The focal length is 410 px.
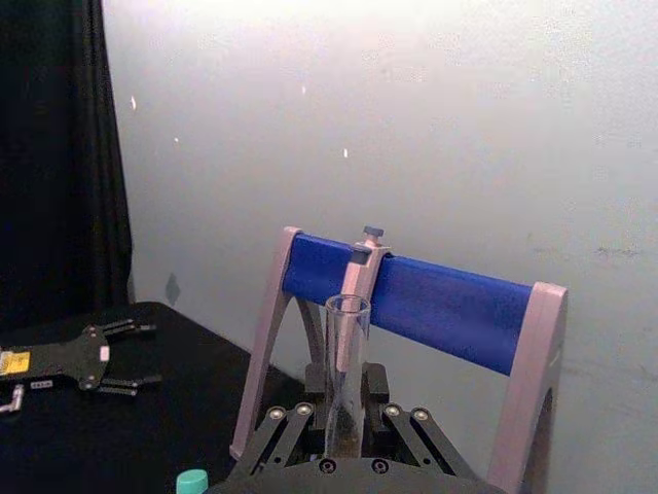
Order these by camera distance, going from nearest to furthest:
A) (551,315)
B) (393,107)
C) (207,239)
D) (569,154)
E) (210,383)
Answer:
(551,315)
(569,154)
(393,107)
(210,383)
(207,239)

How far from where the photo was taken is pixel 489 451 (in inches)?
17.81

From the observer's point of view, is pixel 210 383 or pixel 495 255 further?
pixel 210 383

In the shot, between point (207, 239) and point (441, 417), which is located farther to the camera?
point (207, 239)

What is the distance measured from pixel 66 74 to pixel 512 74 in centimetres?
94.1

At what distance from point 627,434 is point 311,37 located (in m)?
0.56

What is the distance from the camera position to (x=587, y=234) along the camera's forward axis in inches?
14.22

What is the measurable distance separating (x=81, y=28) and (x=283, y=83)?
620mm

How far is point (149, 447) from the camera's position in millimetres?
483

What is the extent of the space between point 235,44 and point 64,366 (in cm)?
51.6

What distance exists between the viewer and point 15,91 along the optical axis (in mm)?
838

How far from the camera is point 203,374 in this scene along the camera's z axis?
0.65 metres

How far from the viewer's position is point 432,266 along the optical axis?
352mm

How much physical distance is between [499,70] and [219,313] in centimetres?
62.4

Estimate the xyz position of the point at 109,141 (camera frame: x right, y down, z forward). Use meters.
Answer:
(-0.514, -0.251, 0.951)

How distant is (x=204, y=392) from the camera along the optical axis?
601 millimetres

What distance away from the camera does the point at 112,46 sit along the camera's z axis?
0.92m

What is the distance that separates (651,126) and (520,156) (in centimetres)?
10.0

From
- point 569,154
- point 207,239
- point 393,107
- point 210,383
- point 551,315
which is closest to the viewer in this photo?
point 551,315

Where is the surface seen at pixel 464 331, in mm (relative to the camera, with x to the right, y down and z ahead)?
(110, 67, 322)

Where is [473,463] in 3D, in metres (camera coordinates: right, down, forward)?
(0.171, 0.252, 0.468)

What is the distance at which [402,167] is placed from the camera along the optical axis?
0.48 meters

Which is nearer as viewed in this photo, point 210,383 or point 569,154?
point 569,154
